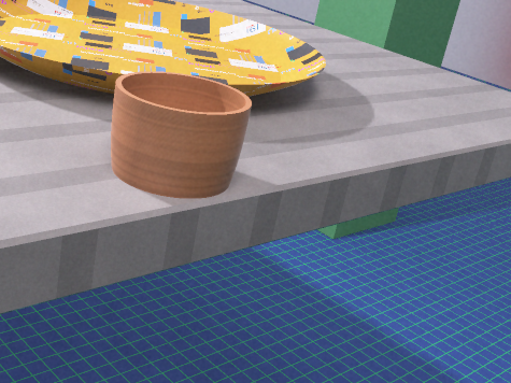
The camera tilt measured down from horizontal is 22°.
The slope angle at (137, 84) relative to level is 90°.
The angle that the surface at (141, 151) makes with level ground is 86°.
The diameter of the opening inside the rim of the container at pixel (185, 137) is 5 cm.
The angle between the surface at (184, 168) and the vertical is 5°.
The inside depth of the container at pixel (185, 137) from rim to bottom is 3 cm.
